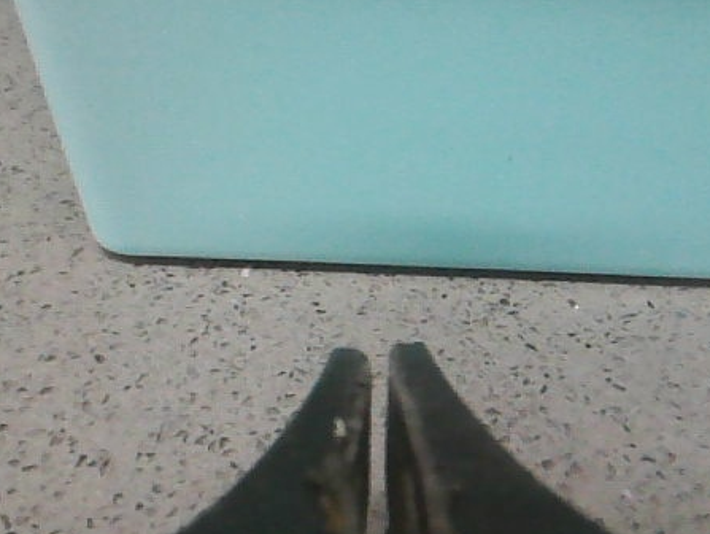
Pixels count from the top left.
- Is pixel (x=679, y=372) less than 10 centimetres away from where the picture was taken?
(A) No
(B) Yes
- A
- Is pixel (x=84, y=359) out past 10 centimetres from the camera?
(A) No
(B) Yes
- B
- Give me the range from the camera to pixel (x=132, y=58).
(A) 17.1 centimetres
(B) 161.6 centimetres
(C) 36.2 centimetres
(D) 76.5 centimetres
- A
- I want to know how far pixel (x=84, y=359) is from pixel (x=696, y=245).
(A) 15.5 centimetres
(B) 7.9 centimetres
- A
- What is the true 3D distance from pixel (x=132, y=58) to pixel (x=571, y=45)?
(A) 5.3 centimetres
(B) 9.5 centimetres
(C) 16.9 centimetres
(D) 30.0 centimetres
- B
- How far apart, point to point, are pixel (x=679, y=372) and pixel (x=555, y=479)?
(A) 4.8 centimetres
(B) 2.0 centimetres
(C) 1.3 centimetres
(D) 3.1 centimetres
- A
